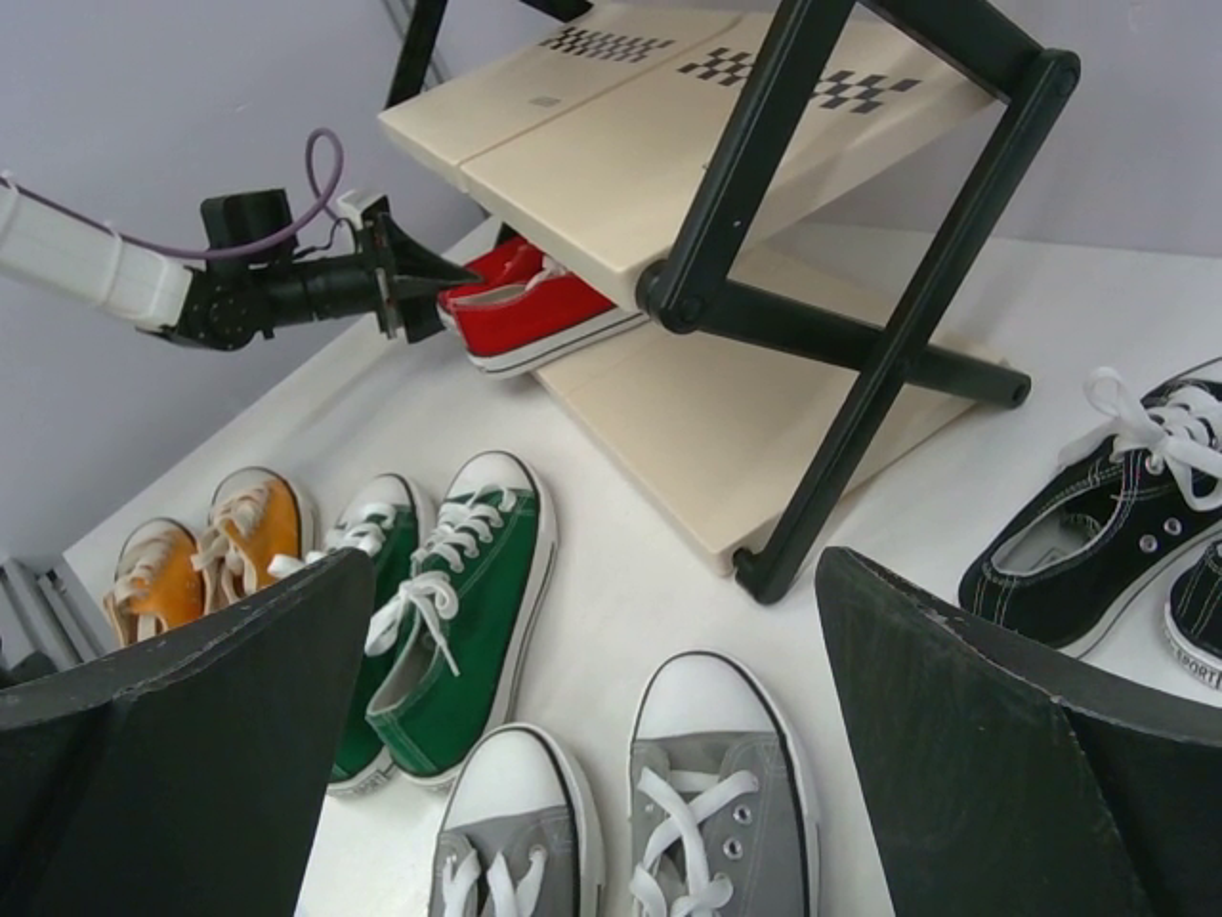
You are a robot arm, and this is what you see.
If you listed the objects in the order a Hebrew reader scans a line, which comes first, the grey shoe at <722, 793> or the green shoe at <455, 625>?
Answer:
the grey shoe
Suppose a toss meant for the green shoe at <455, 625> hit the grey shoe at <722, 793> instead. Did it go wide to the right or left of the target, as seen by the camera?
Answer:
right
